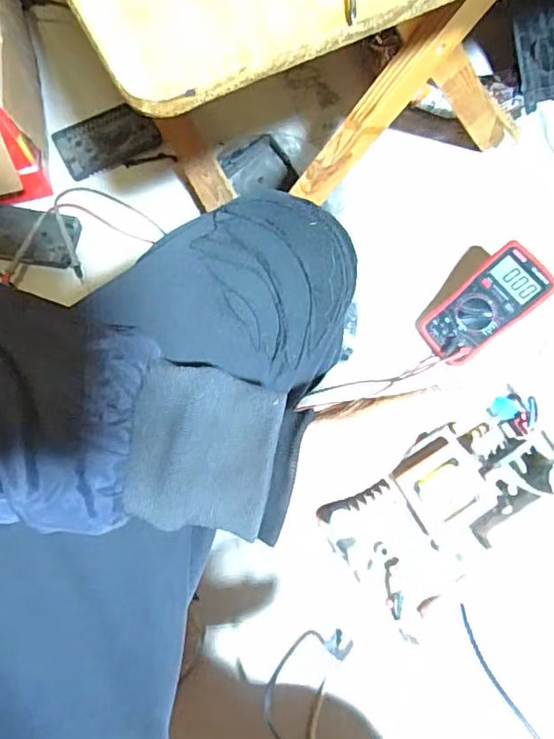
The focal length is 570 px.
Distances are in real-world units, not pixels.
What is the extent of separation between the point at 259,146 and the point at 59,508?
70.6cm

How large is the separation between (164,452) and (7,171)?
64.5 centimetres

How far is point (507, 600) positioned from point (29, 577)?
0.63m

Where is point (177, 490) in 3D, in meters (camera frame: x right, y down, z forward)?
(-0.049, 0.057, 0.292)

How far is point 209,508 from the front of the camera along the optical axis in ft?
0.99

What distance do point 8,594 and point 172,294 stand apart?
0.602ft

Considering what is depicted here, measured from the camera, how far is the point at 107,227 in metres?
0.88

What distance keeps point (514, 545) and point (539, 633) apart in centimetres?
10.4

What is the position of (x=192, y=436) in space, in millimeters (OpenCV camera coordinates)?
(-41, 31, 288)

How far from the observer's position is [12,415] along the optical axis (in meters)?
0.27

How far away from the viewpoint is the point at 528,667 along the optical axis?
0.73m

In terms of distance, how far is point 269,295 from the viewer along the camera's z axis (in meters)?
0.34

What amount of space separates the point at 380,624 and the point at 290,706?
142 millimetres

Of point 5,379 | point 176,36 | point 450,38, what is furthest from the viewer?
point 450,38

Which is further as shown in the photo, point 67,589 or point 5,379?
point 67,589

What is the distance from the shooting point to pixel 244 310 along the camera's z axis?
1.125 ft

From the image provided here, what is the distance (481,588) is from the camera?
759 mm

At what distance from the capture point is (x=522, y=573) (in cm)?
76.1

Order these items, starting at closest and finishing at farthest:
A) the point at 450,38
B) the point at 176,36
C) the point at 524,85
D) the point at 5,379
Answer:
the point at 5,379
the point at 176,36
the point at 450,38
the point at 524,85

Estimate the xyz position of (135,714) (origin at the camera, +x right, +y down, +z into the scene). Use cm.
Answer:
(-7.5, 18.2, 33.5)

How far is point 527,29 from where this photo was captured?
0.83 meters

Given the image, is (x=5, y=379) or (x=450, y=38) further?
(x=450, y=38)

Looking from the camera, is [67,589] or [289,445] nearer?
[289,445]
